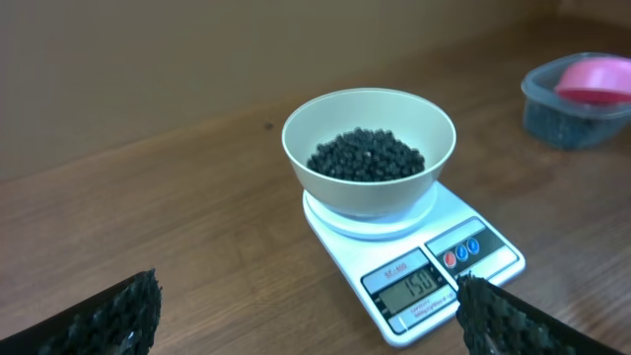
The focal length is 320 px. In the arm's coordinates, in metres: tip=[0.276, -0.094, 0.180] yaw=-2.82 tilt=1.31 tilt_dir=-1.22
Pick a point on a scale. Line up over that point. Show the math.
Scale: at (425, 268)
Where the gripper would land: below the picture
Error right in the picture ≈ 0.080 m
Error up in the picture ≈ 0.113 m
Picture right, in the arm's axes = (cos(yaw), sin(yaw)) = (cos(-2.82), sin(-2.82)) = (-0.949, -0.316)
Picture up, in the arm's axes = (-sin(yaw), cos(yaw)) = (0.316, -0.949)
Move = error right × picture right + error up × picture up = 0.080 × (-0.949, -0.316) + 0.113 × (0.316, -0.949) = (-0.040, -0.133) m
Target = tip + move = (0.276, -0.094) + (-0.040, -0.133) = (0.236, -0.227) m
Distance to move = √((-0.040)² + (-0.133)²) = 0.139 m
Lined up to begin with (within 0.02 m)? 0.139 ≥ 0.02, so no
